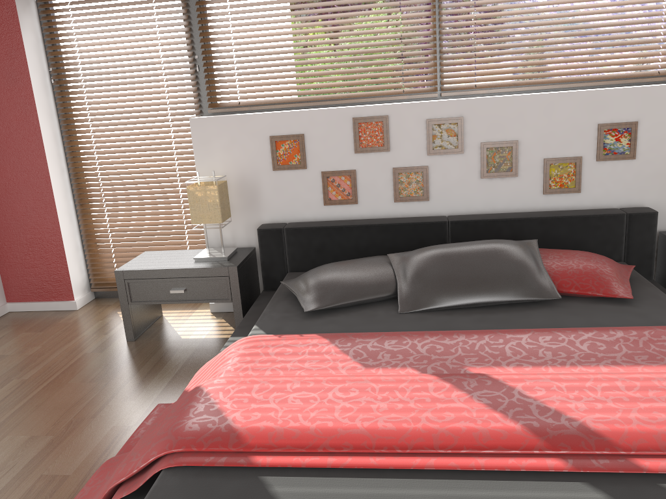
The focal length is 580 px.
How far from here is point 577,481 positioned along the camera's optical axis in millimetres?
1423

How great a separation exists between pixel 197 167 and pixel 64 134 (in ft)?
3.39

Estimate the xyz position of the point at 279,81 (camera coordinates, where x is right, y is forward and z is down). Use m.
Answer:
(-0.33, 3.52, -1.03)

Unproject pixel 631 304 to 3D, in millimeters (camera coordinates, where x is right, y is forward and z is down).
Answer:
(1287, 2489, 237)

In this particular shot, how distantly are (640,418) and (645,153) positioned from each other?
201cm

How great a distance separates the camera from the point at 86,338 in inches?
133

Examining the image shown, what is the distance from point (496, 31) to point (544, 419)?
2.49 m

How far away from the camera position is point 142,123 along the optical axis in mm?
3670

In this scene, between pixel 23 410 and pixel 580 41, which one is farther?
pixel 580 41

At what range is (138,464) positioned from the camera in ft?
5.47

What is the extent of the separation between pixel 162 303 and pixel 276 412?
5.44ft

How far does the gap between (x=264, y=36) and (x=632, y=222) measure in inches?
91.2

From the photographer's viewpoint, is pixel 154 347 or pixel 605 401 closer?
pixel 605 401

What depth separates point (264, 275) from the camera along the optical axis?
3354mm

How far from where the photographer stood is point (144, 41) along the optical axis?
352cm

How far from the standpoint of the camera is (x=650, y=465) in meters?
1.43

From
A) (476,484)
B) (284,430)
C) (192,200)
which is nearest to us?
(476,484)

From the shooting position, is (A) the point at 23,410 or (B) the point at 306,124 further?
(B) the point at 306,124

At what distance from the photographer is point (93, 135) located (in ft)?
12.3

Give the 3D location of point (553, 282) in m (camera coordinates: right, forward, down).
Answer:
(1.00, 2.63, 0.15)

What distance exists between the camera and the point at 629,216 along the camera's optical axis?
302cm

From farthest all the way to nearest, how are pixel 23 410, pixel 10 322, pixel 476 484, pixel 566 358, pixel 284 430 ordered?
pixel 10 322, pixel 23 410, pixel 566 358, pixel 284 430, pixel 476 484

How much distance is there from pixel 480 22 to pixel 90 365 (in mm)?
2849
